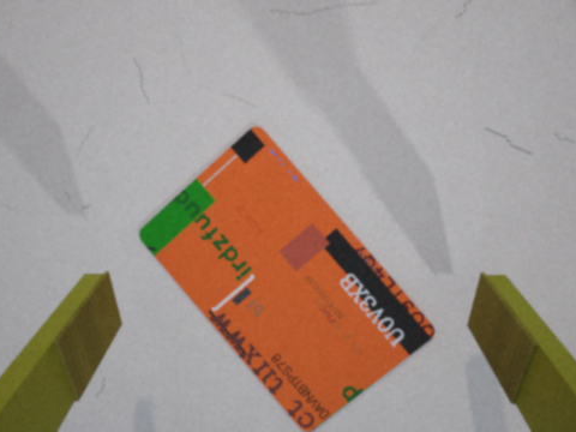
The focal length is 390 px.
The camera is separated from the card at pixel (285, 281) by 0.124 m.
The distance between the lens and pixel (161, 376) is 0.132 m.
Out of pixel (503, 4) and pixel (7, 235), closest to the camera is pixel (503, 4).
Relative to the camera, pixel (324, 221) sits at a depth of 0.122 m.
The camera is separated from pixel (534, 233) by 0.116 m.
